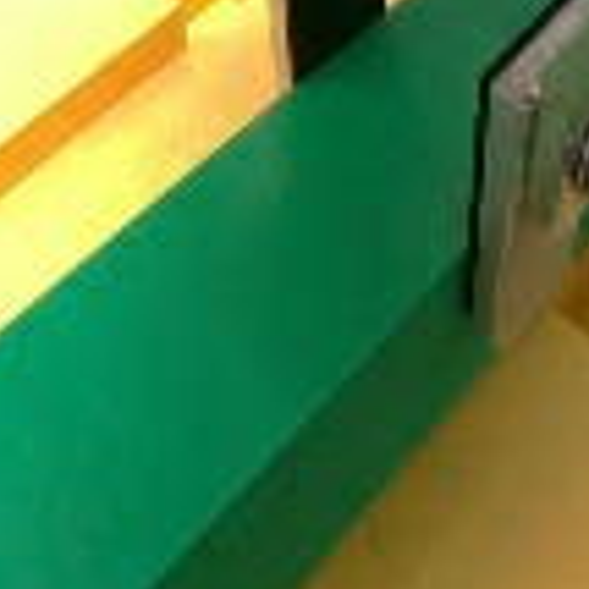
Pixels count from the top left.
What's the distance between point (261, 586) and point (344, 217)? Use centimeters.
4.2 cm
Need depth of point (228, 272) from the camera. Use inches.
4.9 in
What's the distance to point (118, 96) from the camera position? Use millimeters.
230 mm
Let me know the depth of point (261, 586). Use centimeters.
12.2 cm
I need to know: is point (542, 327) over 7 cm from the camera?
yep
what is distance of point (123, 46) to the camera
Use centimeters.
22.6 cm
